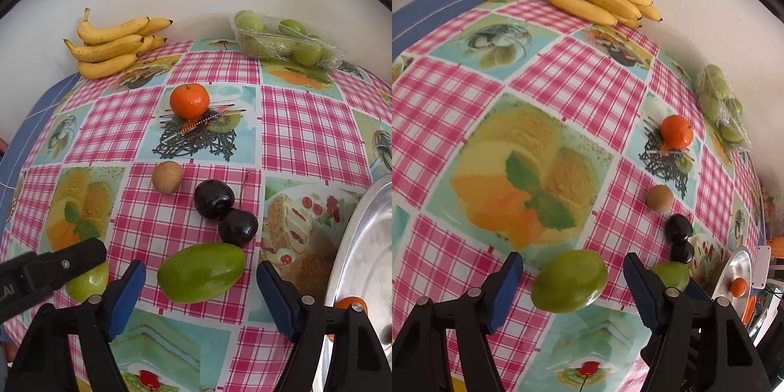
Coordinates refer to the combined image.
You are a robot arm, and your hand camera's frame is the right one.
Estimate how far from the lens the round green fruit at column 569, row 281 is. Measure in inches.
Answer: 4.0 inches
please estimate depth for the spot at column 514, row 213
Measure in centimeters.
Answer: 12.4 centimeters
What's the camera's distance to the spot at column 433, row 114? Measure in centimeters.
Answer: 10.4 centimeters
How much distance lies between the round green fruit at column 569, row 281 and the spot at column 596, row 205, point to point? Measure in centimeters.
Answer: 6.8 centimeters
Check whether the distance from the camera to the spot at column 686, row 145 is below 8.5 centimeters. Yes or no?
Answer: No
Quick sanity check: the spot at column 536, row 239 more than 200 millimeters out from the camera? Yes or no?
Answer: No
